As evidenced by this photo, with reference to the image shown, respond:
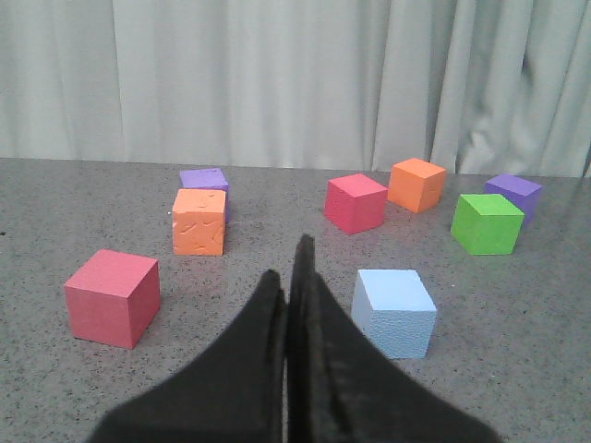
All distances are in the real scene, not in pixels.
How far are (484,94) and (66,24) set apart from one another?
27.80 inches

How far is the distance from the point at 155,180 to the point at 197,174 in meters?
0.150

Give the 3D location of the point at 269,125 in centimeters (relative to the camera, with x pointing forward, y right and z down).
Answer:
(80.4, -4.8, -13.3)

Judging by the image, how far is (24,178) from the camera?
72.5 cm

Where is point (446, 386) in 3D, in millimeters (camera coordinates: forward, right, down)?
(408, 134, 165)

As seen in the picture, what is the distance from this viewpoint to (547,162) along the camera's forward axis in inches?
34.36

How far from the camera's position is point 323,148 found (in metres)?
0.824

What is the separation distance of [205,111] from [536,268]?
1.839 feet

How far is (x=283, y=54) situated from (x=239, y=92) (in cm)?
9.7

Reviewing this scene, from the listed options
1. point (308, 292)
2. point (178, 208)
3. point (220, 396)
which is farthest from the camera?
point (178, 208)

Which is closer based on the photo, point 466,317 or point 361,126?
point 466,317

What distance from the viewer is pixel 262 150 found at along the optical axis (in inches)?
32.43

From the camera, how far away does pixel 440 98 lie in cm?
80.0

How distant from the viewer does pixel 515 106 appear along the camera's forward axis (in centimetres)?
82.2

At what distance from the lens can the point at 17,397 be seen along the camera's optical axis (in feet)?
1.212

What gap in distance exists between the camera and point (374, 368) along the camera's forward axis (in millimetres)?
74

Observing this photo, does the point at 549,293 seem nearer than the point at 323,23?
Yes

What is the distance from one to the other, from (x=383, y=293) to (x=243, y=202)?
33.2 centimetres

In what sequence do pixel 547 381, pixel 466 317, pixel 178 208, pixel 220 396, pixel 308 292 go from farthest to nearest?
pixel 178 208 > pixel 466 317 > pixel 547 381 > pixel 308 292 > pixel 220 396

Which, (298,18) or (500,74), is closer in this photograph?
(298,18)

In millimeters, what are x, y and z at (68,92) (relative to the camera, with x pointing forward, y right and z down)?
(756, -376, -179)

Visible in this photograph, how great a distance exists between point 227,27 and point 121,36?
0.551ft

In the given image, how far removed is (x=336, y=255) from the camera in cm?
58.5
